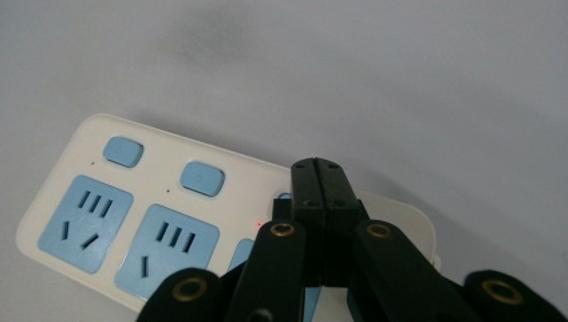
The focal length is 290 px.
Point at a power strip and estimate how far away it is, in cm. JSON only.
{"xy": [150, 205], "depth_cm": 12.0}
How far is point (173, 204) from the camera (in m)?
0.119
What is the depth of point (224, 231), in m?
0.112
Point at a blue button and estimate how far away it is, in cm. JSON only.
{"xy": [123, 150], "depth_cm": 13.1}
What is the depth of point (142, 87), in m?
0.180
